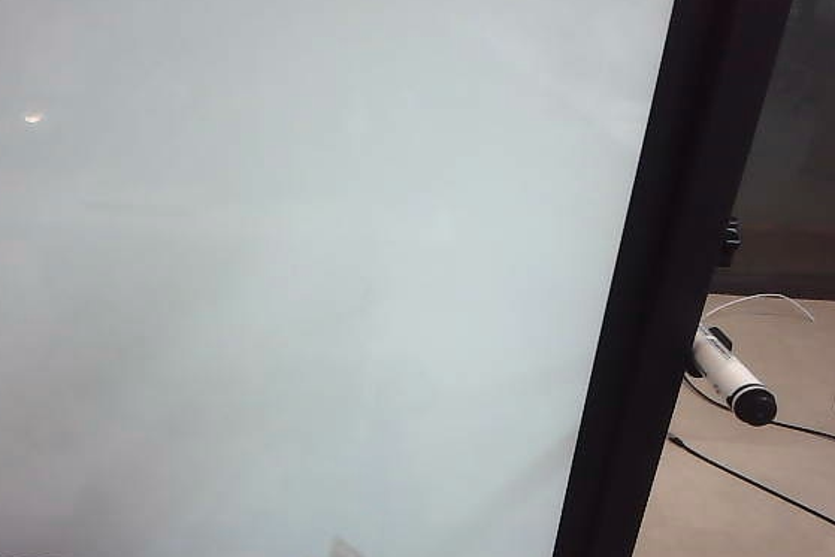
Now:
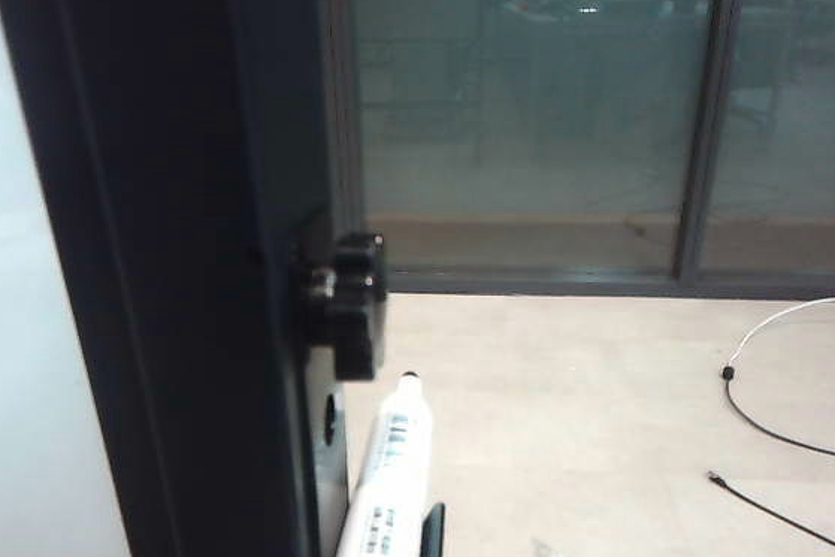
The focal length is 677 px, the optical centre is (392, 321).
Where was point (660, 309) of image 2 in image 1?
hidden
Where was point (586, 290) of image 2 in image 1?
hidden
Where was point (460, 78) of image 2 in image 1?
hidden
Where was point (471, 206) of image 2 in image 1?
hidden
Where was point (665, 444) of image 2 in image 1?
hidden
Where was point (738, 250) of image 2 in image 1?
hidden
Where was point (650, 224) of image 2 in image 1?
hidden
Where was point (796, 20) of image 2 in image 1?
hidden
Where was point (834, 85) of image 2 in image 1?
[781, 107]
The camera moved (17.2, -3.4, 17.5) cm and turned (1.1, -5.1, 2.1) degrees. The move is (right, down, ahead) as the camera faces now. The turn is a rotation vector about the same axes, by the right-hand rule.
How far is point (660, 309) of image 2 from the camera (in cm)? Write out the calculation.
In image 1: hidden, so can't triangulate
Depth ≈ 211.6 cm
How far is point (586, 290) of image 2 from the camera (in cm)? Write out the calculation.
In image 1: hidden, so can't triangulate
Depth ≈ 215.1 cm
